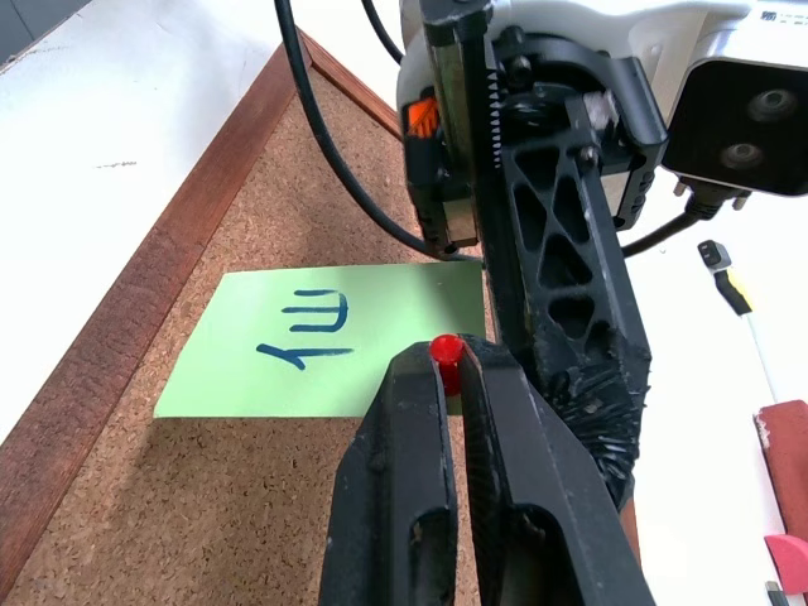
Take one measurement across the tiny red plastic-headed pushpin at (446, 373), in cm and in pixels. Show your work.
True span ≈ 1.1 cm
Edges: (446, 335), (446, 395)
Apparent span = 395 - 335 = 60 px
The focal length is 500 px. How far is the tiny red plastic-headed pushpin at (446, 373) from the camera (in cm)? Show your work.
Distance from the camera = focal length × true span / apparent span = 500 × 1.1 / 60 = 9.2 cm
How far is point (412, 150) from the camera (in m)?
0.119
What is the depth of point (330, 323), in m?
0.134
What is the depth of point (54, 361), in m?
0.136
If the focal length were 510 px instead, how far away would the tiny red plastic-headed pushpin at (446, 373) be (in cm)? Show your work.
Distance from the camera = focal length × true span / apparent span = 510 × 1.1 / 60 = 9.3 cm
